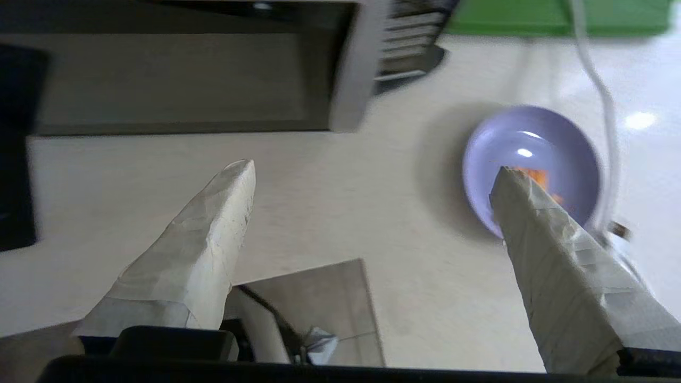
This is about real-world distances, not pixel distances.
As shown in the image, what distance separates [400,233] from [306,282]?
0.454 feet

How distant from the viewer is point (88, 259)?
425 mm

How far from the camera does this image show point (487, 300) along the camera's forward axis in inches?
17.95

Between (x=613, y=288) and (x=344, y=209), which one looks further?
(x=344, y=209)

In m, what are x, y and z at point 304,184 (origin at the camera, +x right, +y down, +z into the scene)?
(-0.050, -0.011, 0.455)

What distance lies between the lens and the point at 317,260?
1.465ft

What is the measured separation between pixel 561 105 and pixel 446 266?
281mm

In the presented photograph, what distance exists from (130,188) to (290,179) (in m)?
0.204

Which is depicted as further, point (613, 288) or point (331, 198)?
point (331, 198)

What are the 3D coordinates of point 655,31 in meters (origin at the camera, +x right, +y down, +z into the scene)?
(0.441, -0.228, 0.485)

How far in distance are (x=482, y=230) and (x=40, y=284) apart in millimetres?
562

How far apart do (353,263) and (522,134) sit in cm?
29.1

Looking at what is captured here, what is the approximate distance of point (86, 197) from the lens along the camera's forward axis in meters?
0.434

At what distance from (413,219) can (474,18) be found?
289 mm

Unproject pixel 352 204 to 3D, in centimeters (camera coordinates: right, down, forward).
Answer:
(1.3, 1.5, 45.7)

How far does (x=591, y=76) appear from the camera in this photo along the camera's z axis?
487 millimetres

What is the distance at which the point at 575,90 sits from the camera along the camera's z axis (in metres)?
0.484

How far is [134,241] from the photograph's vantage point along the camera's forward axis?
1.414 feet

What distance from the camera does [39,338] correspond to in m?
0.412

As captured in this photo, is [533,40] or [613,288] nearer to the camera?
[613,288]

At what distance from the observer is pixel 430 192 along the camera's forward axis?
0.464 m
